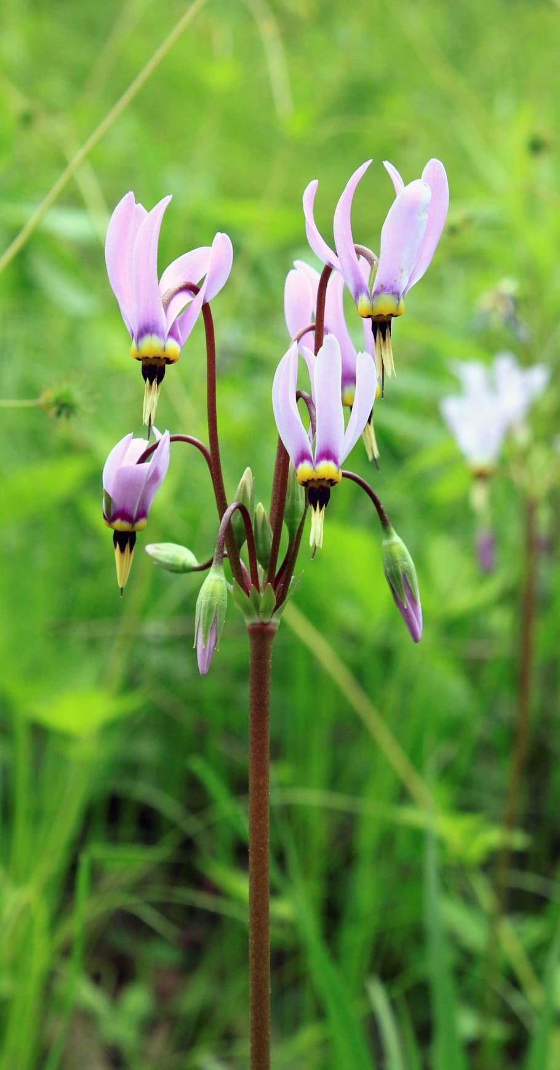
the protruding stamen cone at 123,555 camera distance	8.9 inches
3D dist the pale purple petal at 348,241 to the protruding stamen cone at 123,555	2.3 inches
range to the pale purple petal at 348,241	8.3 inches
distance between the nodding flower head at 163,296 and the drooping bud at 403,582	2.2 inches
